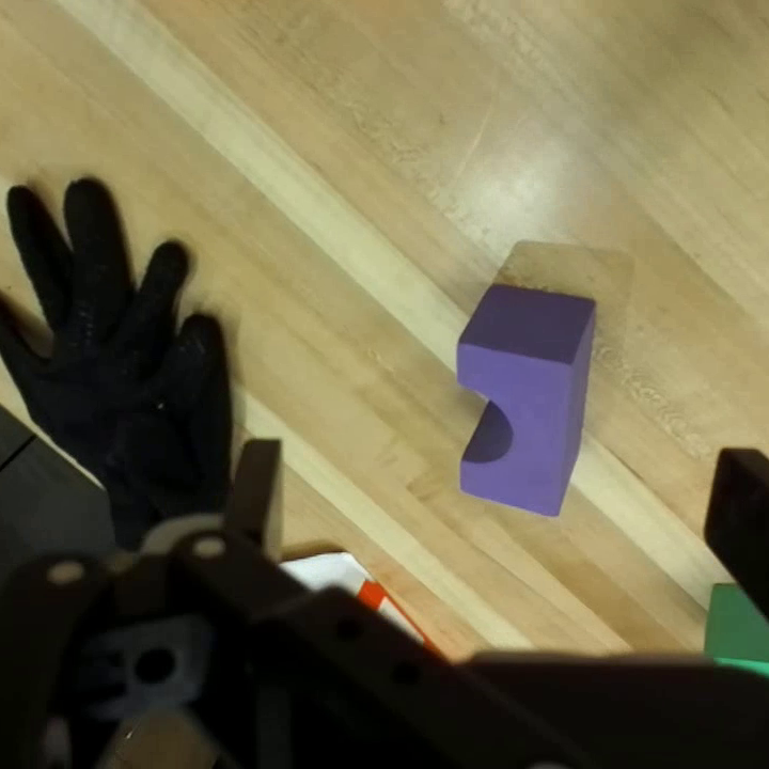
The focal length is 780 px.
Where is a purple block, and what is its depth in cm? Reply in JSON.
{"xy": [528, 334], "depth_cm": 25.8}
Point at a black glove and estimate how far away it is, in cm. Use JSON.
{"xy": [128, 388], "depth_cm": 38.7}
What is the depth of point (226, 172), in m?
0.309
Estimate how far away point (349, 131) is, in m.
0.272
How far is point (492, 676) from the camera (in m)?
0.088
